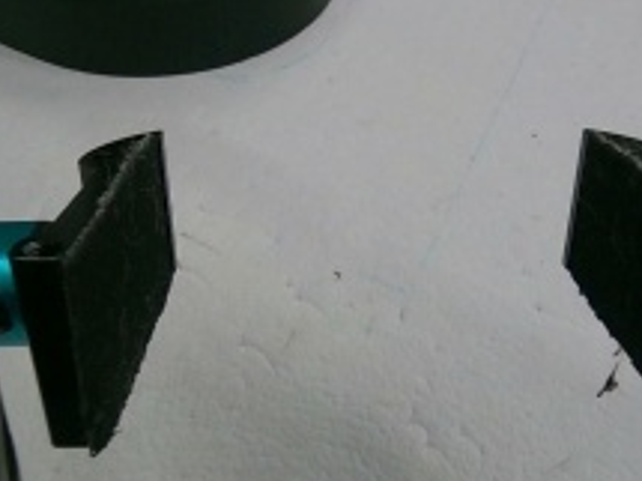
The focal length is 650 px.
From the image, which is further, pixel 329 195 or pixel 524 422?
pixel 329 195

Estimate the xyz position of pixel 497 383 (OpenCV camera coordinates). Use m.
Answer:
(0.044, 0.035, 0.163)

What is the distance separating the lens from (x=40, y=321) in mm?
72

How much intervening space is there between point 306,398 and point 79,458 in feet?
0.173

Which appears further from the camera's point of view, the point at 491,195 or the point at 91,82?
the point at 91,82

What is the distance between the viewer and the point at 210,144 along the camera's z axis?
0.685ft

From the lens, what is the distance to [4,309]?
7.7 cm

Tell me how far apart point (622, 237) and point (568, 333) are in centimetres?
8.3

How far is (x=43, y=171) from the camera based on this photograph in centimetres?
19.8

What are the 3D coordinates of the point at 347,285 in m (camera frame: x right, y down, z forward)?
(0.007, 0.012, 0.178)

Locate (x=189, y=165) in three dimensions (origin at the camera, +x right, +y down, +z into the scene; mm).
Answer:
(-41, -23, 202)

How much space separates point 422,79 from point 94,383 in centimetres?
18.5

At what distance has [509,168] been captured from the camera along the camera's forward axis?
209 millimetres

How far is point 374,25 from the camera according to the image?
0.831ft

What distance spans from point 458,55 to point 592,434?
147mm

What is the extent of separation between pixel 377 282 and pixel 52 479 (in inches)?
3.62

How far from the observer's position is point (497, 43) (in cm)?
25.0

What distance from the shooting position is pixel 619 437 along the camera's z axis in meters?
0.156

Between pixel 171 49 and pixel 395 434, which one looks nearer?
pixel 395 434

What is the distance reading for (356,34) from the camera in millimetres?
249

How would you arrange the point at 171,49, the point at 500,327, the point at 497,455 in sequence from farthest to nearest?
the point at 171,49
the point at 500,327
the point at 497,455

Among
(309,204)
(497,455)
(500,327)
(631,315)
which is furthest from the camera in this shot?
(309,204)

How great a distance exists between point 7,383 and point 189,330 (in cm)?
4.4
